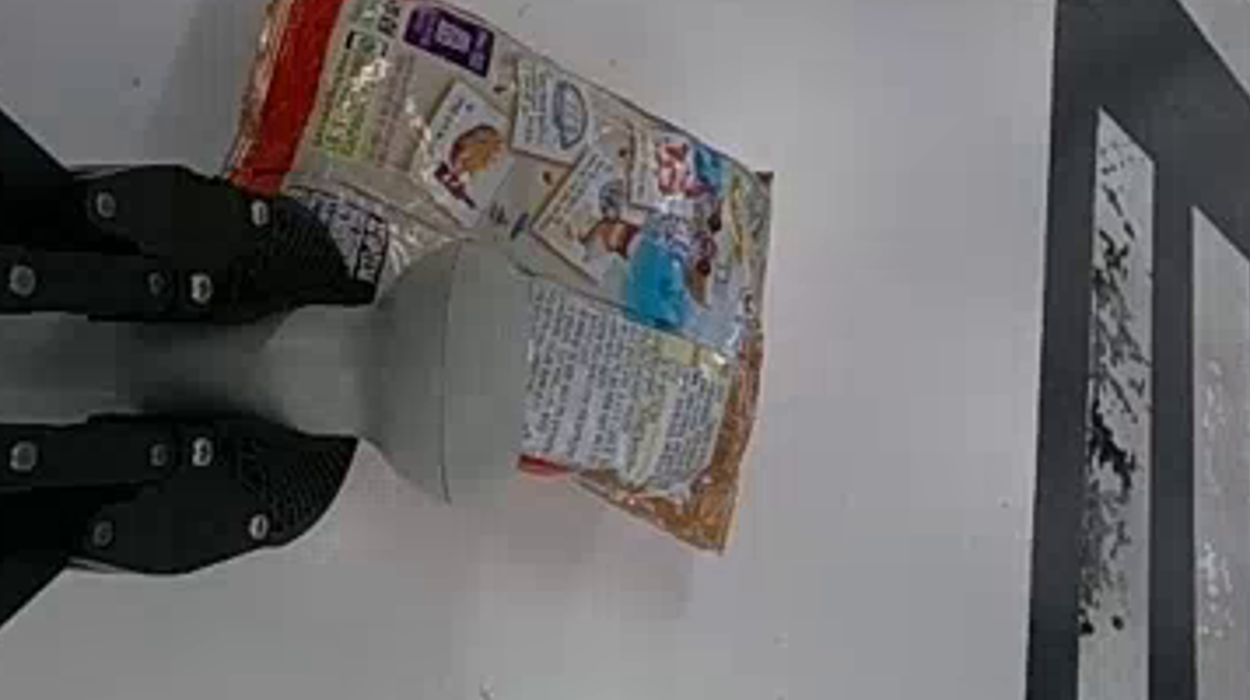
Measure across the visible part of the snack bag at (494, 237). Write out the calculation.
Actual span ≈ 20.9 cm
Opposite edges: (248, 99), (757, 385)
Apparent span = √((757 − 248)² + (385 − 99)²) = 584 px
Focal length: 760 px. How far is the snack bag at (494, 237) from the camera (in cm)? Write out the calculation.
Distance from the camera = focal length × actual span / apparent span = 760 × 20.9 / 584 = 27.2 cm
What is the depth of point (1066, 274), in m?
2.176
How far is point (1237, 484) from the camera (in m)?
2.699
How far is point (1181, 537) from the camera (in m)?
2.406
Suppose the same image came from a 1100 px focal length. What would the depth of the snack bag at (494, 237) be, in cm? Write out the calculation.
Distance from the camera = focal length × actual span / apparent span = 1100 × 20.9 / 584 = 39.4 cm
